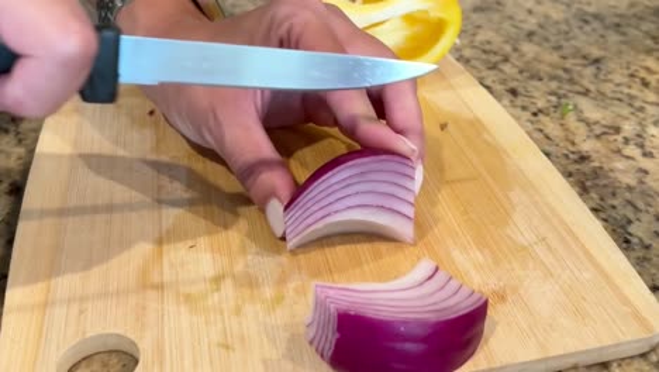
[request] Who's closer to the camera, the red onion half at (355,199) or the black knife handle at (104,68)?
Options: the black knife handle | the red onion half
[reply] the black knife handle
